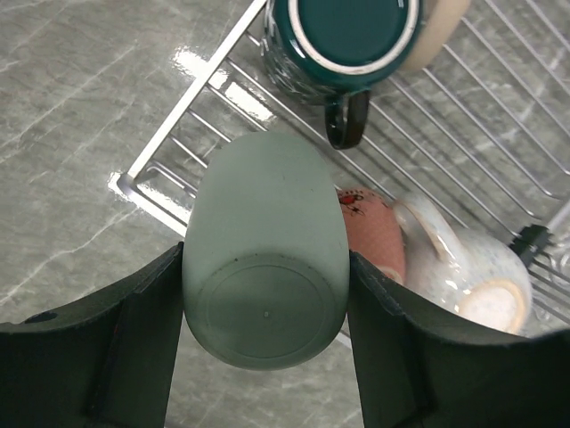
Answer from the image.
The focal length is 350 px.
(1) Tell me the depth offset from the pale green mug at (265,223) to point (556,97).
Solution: Looks like 0.227 meters.
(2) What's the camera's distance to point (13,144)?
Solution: Roughly 0.294 meters.
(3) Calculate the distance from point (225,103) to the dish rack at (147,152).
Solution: It comes to 0.094 meters.
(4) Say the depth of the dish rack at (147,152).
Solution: The dish rack at (147,152) sits about 0.242 meters away.
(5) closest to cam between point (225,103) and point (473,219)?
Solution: Point (225,103).
